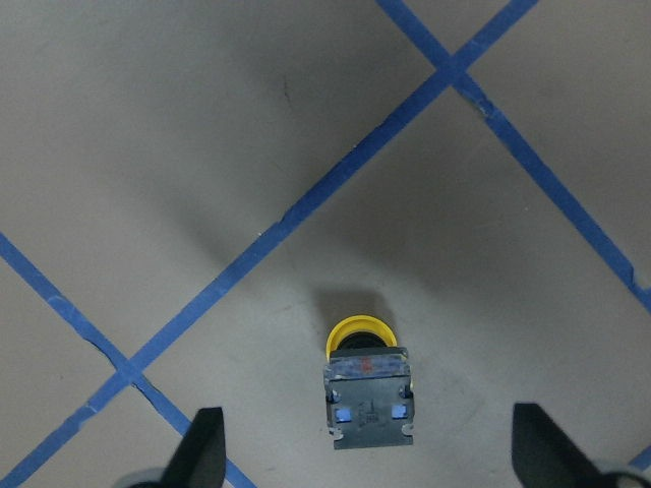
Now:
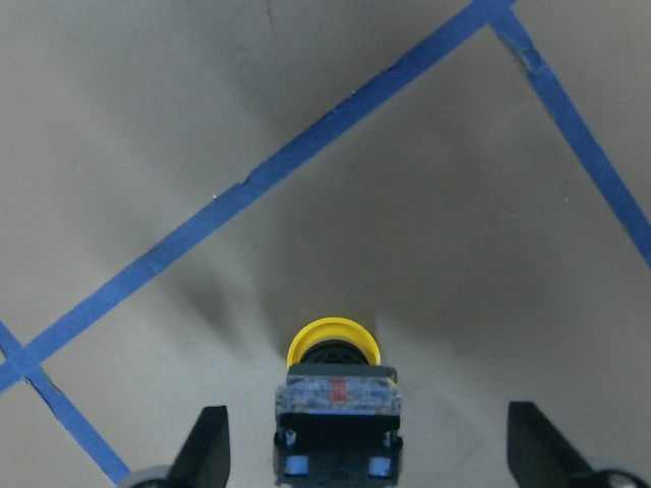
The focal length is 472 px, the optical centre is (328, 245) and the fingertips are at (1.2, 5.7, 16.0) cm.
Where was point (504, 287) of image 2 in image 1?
[486, 279]
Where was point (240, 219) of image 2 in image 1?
[280, 248]
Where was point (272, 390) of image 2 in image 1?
[317, 373]
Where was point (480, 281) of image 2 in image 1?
[467, 276]
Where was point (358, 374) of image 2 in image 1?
[379, 353]
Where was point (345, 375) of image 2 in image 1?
[370, 354]
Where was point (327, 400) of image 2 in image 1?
[359, 370]
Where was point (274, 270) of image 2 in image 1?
[310, 284]
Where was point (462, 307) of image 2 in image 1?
[455, 298]
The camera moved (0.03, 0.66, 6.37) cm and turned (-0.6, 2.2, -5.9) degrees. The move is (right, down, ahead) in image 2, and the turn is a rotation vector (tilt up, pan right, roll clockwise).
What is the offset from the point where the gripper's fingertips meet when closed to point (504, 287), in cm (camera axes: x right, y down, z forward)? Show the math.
Same point in image 1: (486, 279)
Lens distortion: small
With the camera's turn undone = (486, 279) rotated by (0.6, -2.2, 5.9) degrees = (462, 289)
Shift in x = 462 - 504 = -42 px
Pixels from centre = 462 - 328 = 134 px
Depth = (focal length × move right - pixels from centre × move ahead) / shift = (472 × 0.03 - 134 × 6.37) / (-42) = (14.16 - 853.58) / (-42) = -839.42 / (-42) = 20.0 cm
Right of the camera = (x - centre x) × depth / focal length = (504 - 328) × 20.0 / 472 = 7.5 cm
Down from the camera = (y - centre y) × depth / focal length = (287 - 245) × 20.0 / 472 = 1.8 cm
Offset = (right, down, depth) - fingertips = (7.5, 1.8, 20.0) - (1.2, 5.7, 16.0) = (6.3, -3.9, 4.0) cm
Between the fingers? no
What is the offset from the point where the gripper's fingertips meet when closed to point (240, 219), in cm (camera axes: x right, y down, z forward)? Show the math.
Same point in image 1: (280, 248)
Lens distortion: small
With the camera's turn undone = (280, 248) rotated by (0.6, -2.2, 5.9) degrees = (262, 237)
Shift in x = 262 - 240 = 22 px
Pixels from centre = 262 - 328 = -66 px
Depth = (focal length × move right - pixels from centre × move ahead) / shift = (472 × 0.03 - (-66) × 6.37) / 22 = (14.16 - (-420.42)) / 22 = 434.58 / 22 = 19.8 cm
Right of the camera = (x - centre x) × depth / focal length = (240 - 328) × 19.8 / 472 = -3.7 cm
Down from the camera = (y - centre y) × depth / focal length = (219 - 245) × 19.8 / 472 = -1.1 cm
Offset = (right, down, depth) - fingertips = (-3.7, -1.1, 19.8) - (1.2, 5.7, 16.0) = (-4.9, -6.8, 3.8) cm
Between the fingers? no
